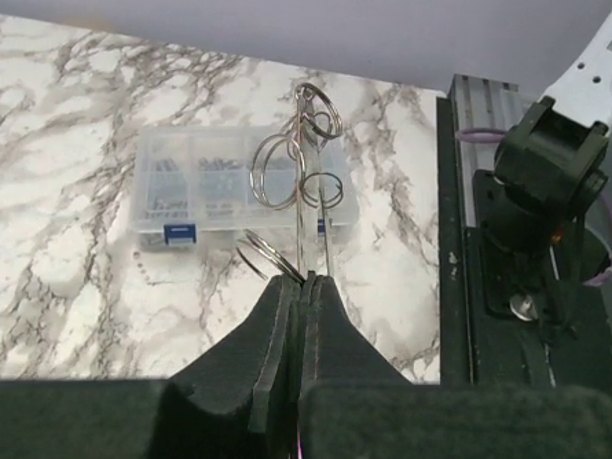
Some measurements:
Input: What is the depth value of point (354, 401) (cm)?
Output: 3.3 centimetres.
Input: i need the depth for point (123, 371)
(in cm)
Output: 40.8 centimetres.
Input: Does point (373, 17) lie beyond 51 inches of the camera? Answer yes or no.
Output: No.
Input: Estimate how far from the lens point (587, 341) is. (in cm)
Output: 46.3 centimetres.
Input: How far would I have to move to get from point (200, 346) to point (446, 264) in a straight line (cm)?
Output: 24.2 centimetres.
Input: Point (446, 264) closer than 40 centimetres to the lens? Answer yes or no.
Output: No.
